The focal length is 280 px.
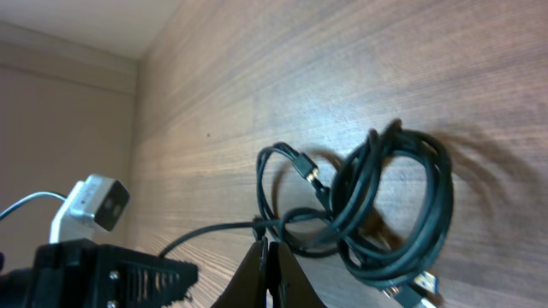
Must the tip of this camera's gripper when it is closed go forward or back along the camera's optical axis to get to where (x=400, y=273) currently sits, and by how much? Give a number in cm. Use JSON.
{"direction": "forward", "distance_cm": 7.4}

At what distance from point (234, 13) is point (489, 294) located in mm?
439

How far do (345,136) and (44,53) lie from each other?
32.96 inches

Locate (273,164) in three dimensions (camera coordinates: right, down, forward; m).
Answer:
(0.003, 0.013, 0.325)

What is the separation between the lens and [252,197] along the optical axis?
1.158ft

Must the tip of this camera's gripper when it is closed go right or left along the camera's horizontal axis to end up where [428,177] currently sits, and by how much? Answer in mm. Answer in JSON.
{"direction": "right", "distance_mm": 92}

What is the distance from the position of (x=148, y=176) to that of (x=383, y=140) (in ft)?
2.058

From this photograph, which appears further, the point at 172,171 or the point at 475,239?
the point at 172,171

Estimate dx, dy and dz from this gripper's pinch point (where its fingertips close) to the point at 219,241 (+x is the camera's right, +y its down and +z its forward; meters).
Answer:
(-0.075, 0.094, 0.310)

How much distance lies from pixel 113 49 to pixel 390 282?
2.927 feet

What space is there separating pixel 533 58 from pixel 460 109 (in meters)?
0.043

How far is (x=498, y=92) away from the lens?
169 mm

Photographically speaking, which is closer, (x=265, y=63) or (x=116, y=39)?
(x=265, y=63)

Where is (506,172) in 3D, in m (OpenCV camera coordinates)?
(0.140, 0.011, 0.163)

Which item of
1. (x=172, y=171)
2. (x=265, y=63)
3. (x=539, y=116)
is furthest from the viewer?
(x=172, y=171)

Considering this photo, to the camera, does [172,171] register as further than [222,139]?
Yes

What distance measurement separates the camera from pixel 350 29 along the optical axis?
0.843ft

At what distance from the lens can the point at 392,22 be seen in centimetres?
22.5

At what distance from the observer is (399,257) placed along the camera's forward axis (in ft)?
0.551

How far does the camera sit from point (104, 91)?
78.9cm

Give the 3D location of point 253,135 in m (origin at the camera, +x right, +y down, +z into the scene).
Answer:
(-0.022, -0.023, 0.360)

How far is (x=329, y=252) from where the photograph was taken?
0.834 ft

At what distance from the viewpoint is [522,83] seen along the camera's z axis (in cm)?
16.1

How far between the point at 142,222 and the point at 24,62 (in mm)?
498

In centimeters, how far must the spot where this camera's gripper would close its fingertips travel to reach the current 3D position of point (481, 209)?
15.2

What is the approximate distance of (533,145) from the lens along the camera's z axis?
15.6cm

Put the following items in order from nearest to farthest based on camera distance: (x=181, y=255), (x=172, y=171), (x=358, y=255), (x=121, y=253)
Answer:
(x=358, y=255)
(x=121, y=253)
(x=181, y=255)
(x=172, y=171)
